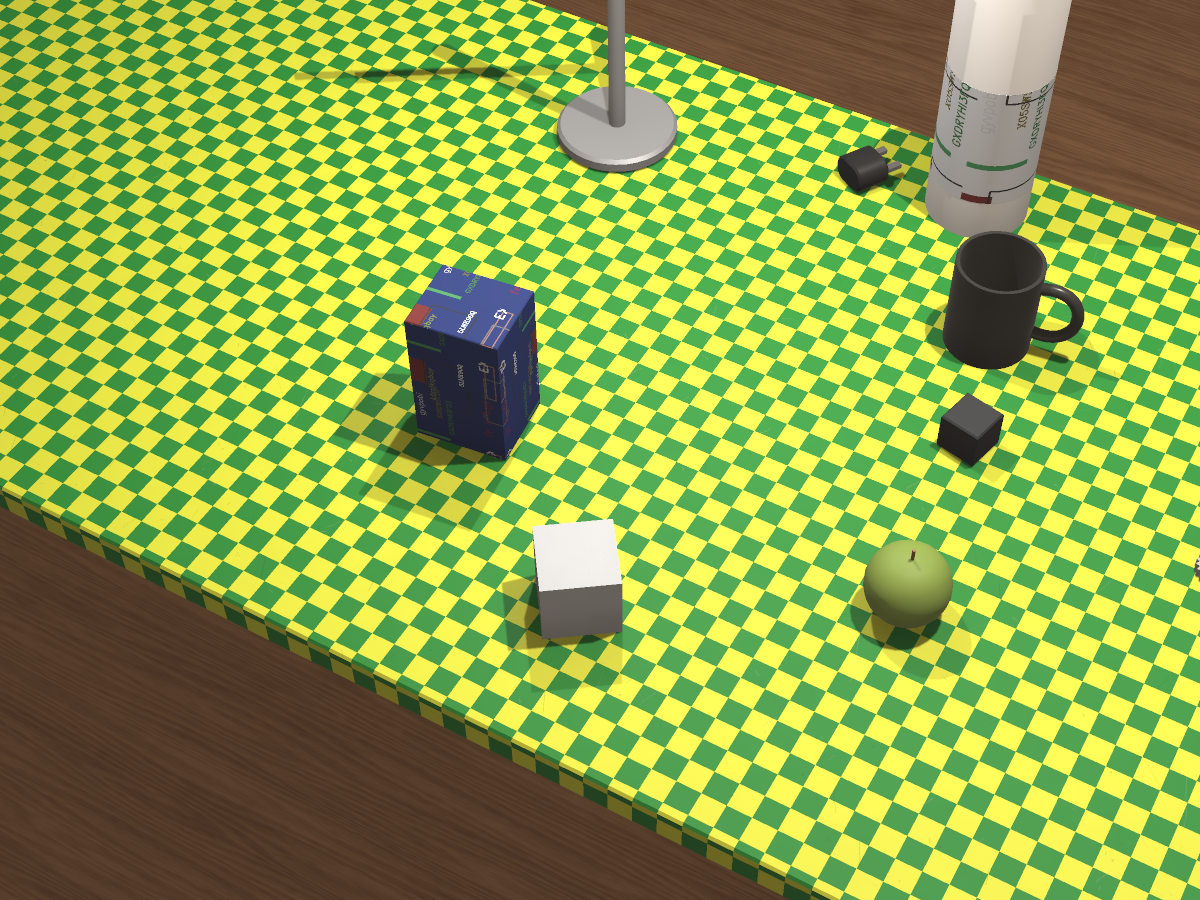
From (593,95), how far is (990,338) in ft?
1.489

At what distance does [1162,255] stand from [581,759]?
2.256 ft

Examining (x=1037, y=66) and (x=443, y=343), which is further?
(x=1037, y=66)

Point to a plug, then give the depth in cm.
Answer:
[865, 167], 166.5 cm

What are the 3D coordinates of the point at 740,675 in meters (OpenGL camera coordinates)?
(0.099, -0.159, -1.358)

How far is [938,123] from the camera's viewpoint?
5.246 ft

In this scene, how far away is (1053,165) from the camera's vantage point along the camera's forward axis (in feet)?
9.092

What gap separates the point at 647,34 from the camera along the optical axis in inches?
117.27

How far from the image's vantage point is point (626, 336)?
1.573m

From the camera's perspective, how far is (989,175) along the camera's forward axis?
1.587 meters

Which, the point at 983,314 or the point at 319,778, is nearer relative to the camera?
the point at 983,314

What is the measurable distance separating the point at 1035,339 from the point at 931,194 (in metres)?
0.180

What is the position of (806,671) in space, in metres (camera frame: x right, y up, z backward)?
(0.145, -0.156, -1.360)

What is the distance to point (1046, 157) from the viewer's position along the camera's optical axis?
2.783m

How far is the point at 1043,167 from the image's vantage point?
2769 millimetres

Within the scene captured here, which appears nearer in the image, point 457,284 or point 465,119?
point 457,284

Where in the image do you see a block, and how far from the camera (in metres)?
[970,429], 1.458 metres

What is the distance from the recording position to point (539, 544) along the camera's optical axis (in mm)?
1363

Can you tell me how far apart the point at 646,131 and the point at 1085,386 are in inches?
17.89
